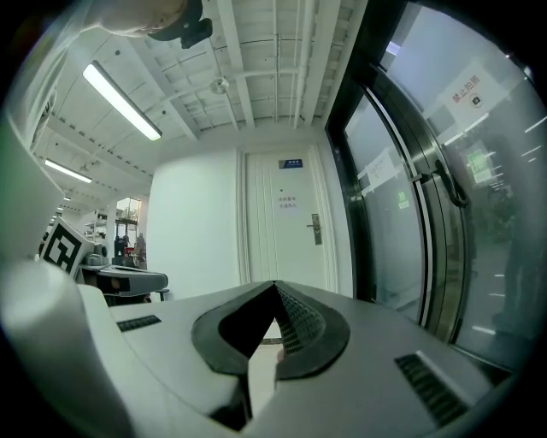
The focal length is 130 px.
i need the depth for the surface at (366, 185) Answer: 1.10 metres
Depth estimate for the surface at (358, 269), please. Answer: 1.17 metres
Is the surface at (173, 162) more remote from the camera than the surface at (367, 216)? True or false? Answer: true
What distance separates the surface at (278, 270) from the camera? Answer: 1.30 metres
